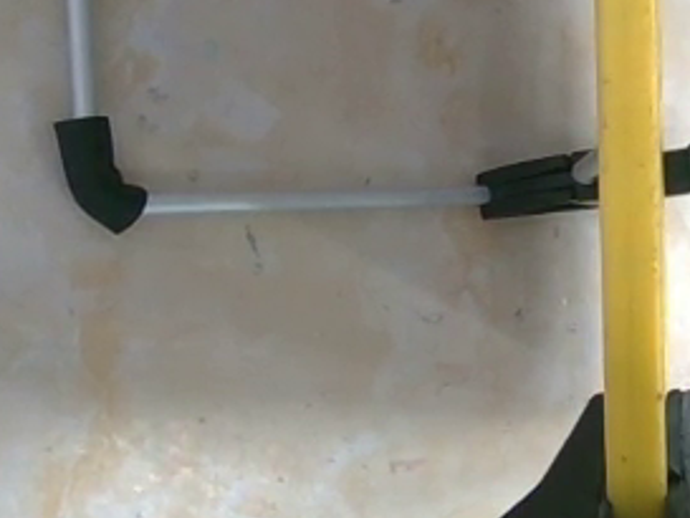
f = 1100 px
point (281, 170) camera distance: 279 mm
estimated depth of point (284, 87): 280 mm
measured distance point (370, 405) to point (281, 170): 64 mm
distance point (51, 160) to point (284, 87): 55 mm
point (668, 501) depth (from camera): 100 mm
point (51, 160) depth: 258 mm
depth reading for point (360, 77): 288 mm
depth to point (408, 397): 294 mm
